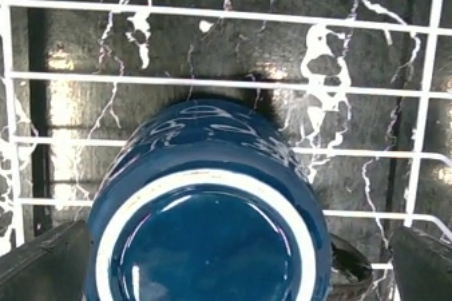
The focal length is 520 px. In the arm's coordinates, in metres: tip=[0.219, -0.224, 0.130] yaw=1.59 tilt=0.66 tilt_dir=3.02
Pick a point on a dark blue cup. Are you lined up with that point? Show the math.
Dark blue cup: at (207, 248)
Going straight down, the gripper lands at: (238, 226)
Gap right in the image ~ -0.009 m
Gap up in the image ~ -0.007 m
Image right, in the arm's axes = (cos(yaw), sin(yaw)) = (cos(1.59), sin(1.59)) = (-0.019, 1.000)
Image up, in the arm's axes = (-sin(yaw), cos(yaw)) = (-1.000, -0.019)
Move = gap right * image right + gap up * image up = -0.009 * (-0.019, 1.000) + (-0.007) * (-1.000, -0.019) = (0.007, -0.009) m
Target = tip + move = (0.219, -0.224) + (0.007, -0.009) = (0.226, -0.233) m
Length of the move = sqrt(0.007**2 + (-0.009)**2) = 0.011 m
Lined up (within 0.02 m)? 0.011 < 0.02, so yes
